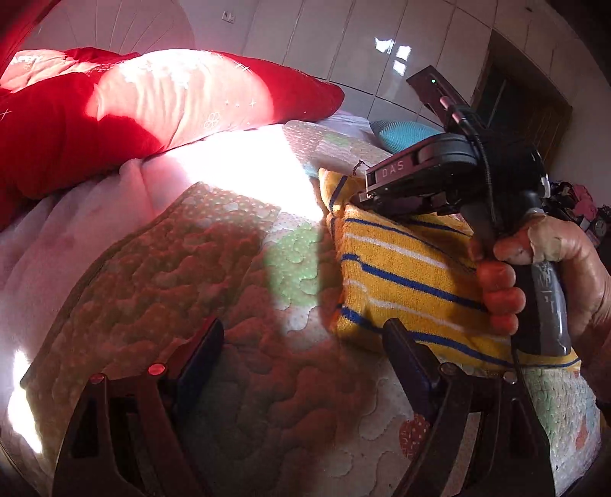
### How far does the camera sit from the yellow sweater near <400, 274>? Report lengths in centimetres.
approx. 14.3 cm

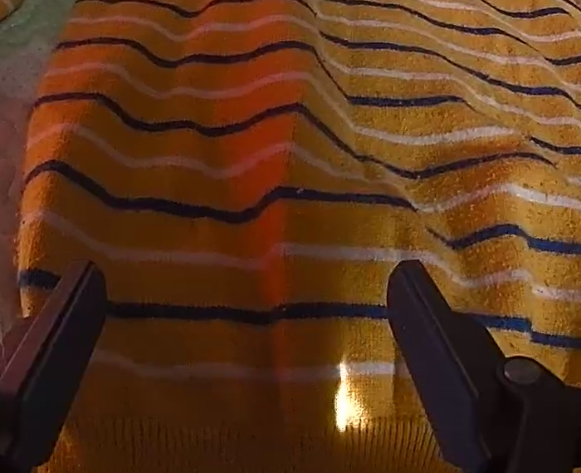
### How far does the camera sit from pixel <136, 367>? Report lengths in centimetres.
approx. 14.7 cm

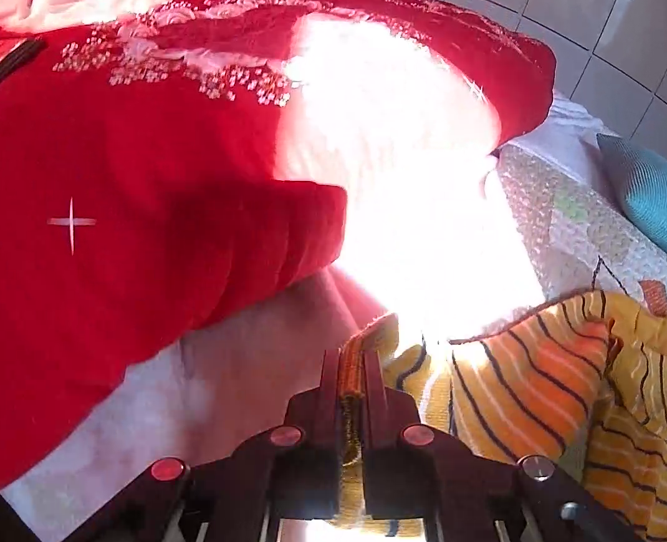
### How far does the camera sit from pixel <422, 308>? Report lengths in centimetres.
approx. 29.5 cm

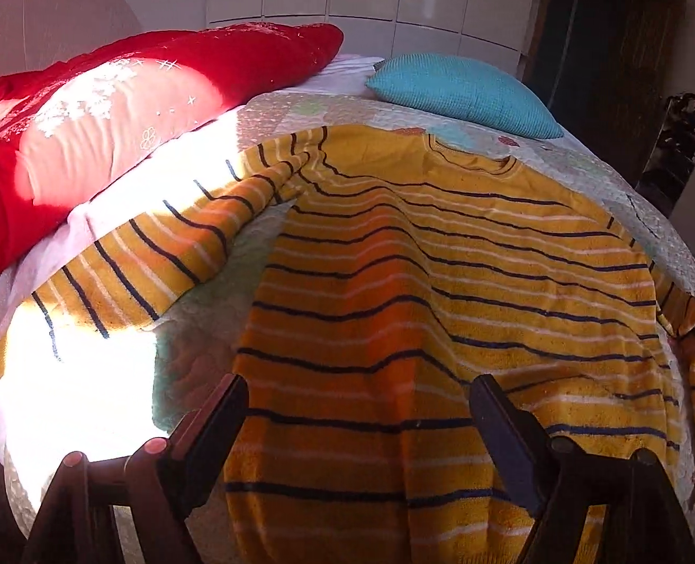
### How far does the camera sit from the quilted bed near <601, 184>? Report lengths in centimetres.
approx. 45.9 cm

